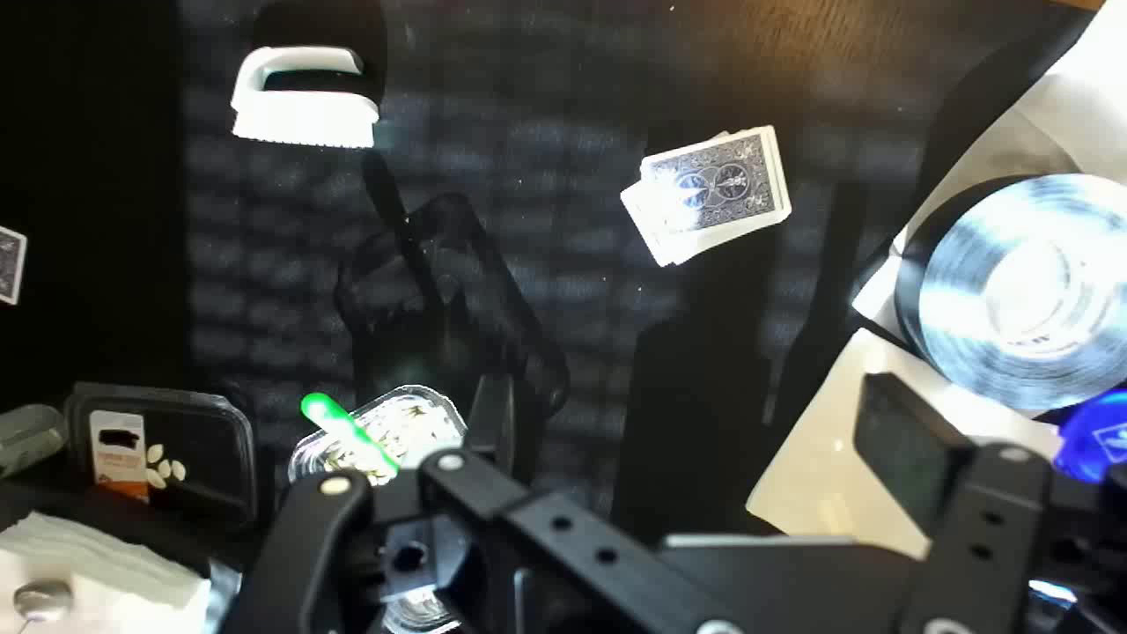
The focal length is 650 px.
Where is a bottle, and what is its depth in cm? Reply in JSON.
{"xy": [33, 425], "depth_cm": 54.8}
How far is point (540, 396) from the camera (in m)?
0.52
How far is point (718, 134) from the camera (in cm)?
45.6
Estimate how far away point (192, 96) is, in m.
0.50
